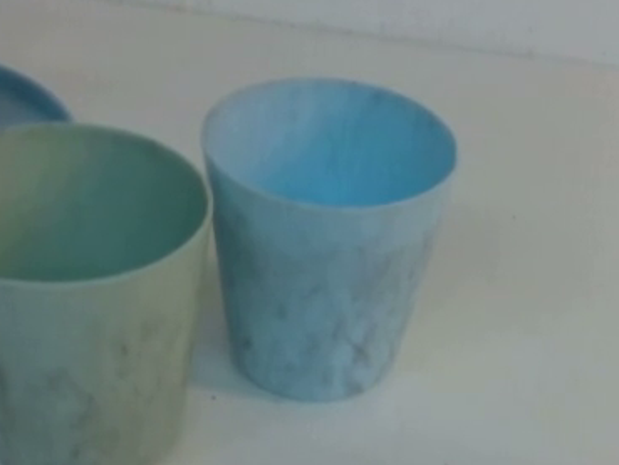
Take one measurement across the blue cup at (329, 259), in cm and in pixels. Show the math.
Actual size ≈ 10.7 cm
Opposite edges: (329, 79), (329, 398)
Size in the image = 398 - 79 = 319 px
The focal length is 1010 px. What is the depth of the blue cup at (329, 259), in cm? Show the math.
Depth = focal length · actual size / size in the image = 1010 · 10.7 / 319 = 33.9 cm
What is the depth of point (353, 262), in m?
0.301
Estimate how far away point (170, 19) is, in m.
0.562
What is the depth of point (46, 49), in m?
0.520
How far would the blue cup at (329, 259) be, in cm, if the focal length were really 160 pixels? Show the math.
Depth = focal length · actual size / size in the image = 160 · 10.7 / 319 = 5.4 cm
